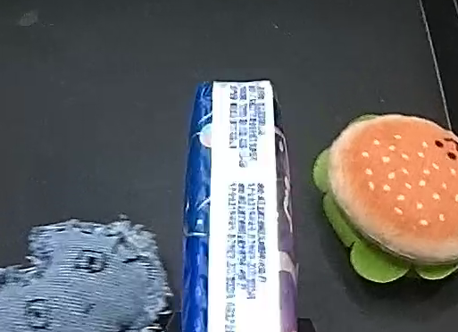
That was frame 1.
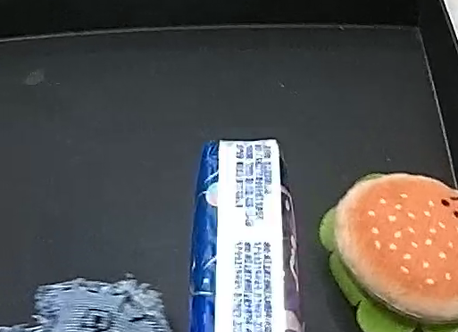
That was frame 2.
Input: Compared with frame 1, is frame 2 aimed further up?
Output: Yes
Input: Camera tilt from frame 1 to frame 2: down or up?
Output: Up
